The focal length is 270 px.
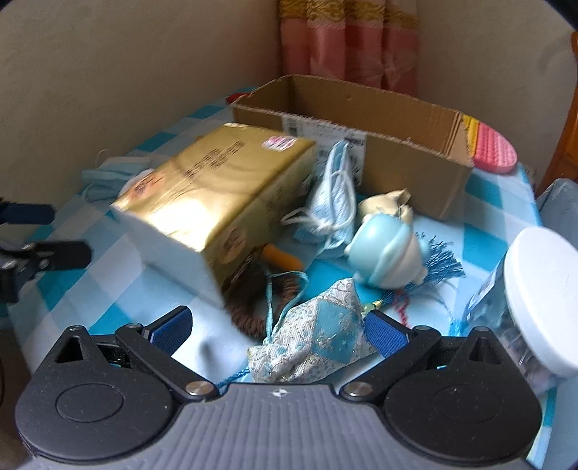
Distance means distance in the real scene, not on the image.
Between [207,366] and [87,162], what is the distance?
32.2 centimetres

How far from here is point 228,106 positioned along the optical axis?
1.337 feet

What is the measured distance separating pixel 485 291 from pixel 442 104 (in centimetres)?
100.7

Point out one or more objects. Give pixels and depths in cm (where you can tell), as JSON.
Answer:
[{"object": "white-lidded clear jar", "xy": [534, 303]}, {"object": "brown hair tie", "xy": [249, 293]}, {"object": "blue patterned sachet", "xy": [318, 336], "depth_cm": 12.7}, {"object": "pale blue round toy", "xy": [388, 251], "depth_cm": 14.3}, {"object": "gold pack", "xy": [213, 202], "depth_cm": 14.6}]

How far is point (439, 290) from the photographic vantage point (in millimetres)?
167

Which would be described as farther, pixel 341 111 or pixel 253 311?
pixel 341 111

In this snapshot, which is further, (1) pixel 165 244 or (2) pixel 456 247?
(2) pixel 456 247

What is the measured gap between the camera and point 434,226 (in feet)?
0.685

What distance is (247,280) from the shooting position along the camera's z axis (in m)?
0.170

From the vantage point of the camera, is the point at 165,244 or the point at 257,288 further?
the point at 257,288

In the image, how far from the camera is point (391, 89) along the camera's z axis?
59.4 cm

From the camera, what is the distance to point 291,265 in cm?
17.8

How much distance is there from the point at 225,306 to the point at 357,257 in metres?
0.086

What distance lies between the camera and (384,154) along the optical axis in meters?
0.193

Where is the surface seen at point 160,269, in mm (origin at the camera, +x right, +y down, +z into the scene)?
(-90, 16, 186)

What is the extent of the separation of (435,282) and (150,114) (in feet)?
1.388

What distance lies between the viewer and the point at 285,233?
206mm

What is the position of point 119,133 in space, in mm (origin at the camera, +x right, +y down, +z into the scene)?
(-232, -164, 311)
